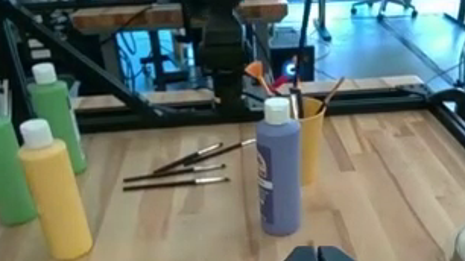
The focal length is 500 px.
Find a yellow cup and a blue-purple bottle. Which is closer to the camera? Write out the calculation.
Yellow cup: at (313, 117), depth ≈ 64.0 cm
Blue-purple bottle: at (278, 131), depth ≈ 53.2 cm
Depths: 53.2 < 64.0
Answer: blue-purple bottle
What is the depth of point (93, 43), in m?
1.787
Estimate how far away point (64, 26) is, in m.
1.676
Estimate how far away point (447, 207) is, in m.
0.639
